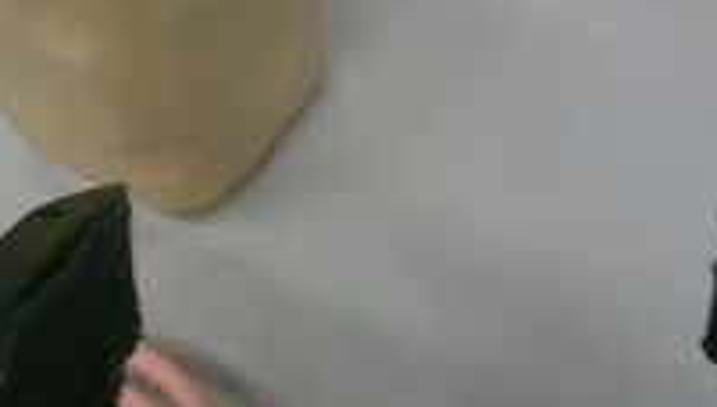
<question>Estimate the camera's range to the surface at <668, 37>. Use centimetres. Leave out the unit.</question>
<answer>26.5</answer>
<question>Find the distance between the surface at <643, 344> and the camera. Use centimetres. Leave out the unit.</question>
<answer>20.5</answer>
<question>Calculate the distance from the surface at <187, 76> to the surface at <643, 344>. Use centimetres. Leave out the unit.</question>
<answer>13.6</answer>
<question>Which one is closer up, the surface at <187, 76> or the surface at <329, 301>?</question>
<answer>surface at <187, 76></answer>
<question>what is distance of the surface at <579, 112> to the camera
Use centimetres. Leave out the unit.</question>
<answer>25.0</answer>
